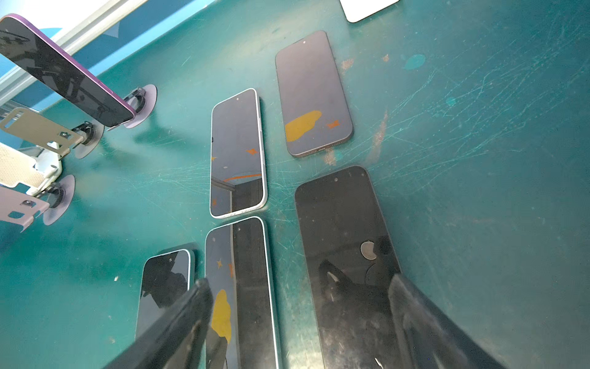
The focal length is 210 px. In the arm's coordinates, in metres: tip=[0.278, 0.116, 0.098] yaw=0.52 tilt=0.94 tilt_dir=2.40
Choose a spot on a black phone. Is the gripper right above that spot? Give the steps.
Black phone: at (169, 269)
Where the gripper would land: (333, 278)
Offset right in the picture ≈ -0.181 m
Offset up in the picture ≈ 0.006 m
Picture right, in the arm's axes = (cos(yaw), sin(yaw)) = (cos(0.52), sin(0.52)) = (0.868, 0.497)
Picture up, in the arm's axes = (-sin(yaw), cos(yaw)) = (-0.497, 0.868)
Move = offset right × picture right + offset up × picture up = -0.181 × (0.868, 0.497) + 0.006 × (-0.497, 0.868) = (-0.160, -0.085) m
Goal = tip + move = (0.278, 0.116) + (-0.160, -0.085) = (0.118, 0.031) m
Distance to move = √((-0.160)² + (-0.085)²) = 0.181 m
Lined up (within 0.02 m)? 0.181 ≥ 0.02, so no
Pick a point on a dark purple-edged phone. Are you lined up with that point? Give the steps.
Dark purple-edged phone: at (84, 85)
Where the gripper would land: (333, 278)
Offset right in the picture ≈ -0.316 m
Offset up in the picture ≈ 0.226 m
Picture right, in the arm's axes = (cos(yaw), sin(yaw)) = (cos(0.52), sin(0.52)) = (0.868, 0.497)
Picture up, in the arm's axes = (-sin(yaw), cos(yaw)) = (-0.497, 0.868)
Move = offset right × picture right + offset up × picture up = -0.316 × (0.868, 0.497) + 0.226 × (-0.497, 0.868) = (-0.387, 0.039) m
Goal = tip + move = (0.278, 0.116) + (-0.387, 0.039) = (-0.109, 0.155) m
Distance to move = √((-0.387)² + 0.039²) = 0.389 m
Lined up (within 0.02 m)? 0.389 ≥ 0.02, so no
